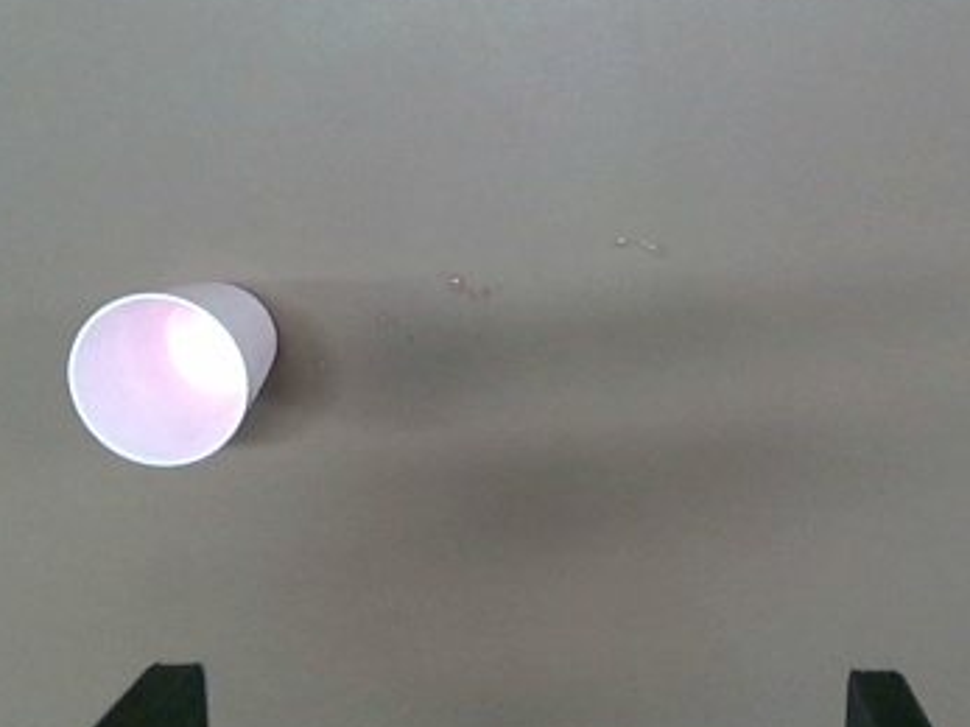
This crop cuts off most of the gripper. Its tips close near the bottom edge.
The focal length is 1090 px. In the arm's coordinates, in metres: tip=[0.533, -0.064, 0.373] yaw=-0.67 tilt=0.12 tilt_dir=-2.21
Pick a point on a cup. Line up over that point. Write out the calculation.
Cup: pixel (166, 370)
Where the gripper would land: (576, 251)
Offset right in the image ~ -0.197 m
Offset up in the image ~ -0.048 m
Image right, in the arm's axes = (cos(yaw), sin(yaw)) = (cos(-0.67), sin(-0.67)) = (0.784, -0.621)
Image up, in the arm's axes = (-sin(yaw), cos(yaw)) = (0.621, 0.784)
Move = offset right * image right + offset up * image up = -0.197 * (0.784, -0.621) + (-0.048) * (0.621, 0.784) = (-0.184, 0.085) m
New position = tip + move = (0.533, -0.064) + (-0.184, 0.085) = (0.349, 0.021) m
Length of the move = sqrt((-0.184)**2 + 0.085**2) = 0.203 m
Already lined up (within 0.02 m)? 0.203 >= 0.02, so no
